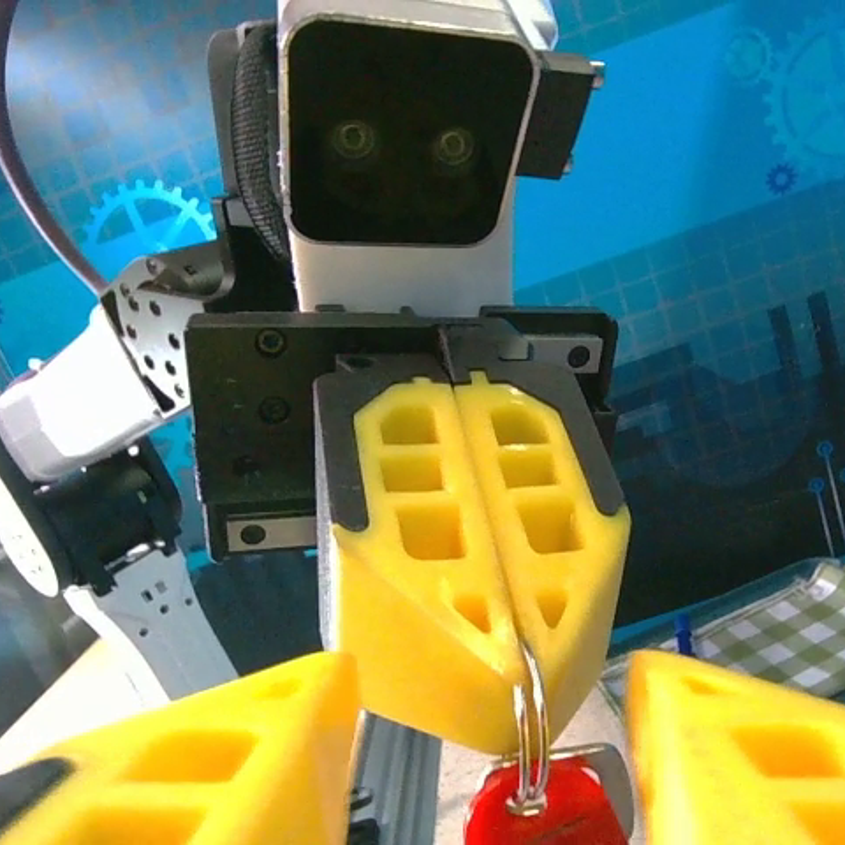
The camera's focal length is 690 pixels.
(1) Say how far the tool tip is from the red tag seen at 530,814.
[A] 2 cm [B] 3 cm
Solution: [A] 2 cm
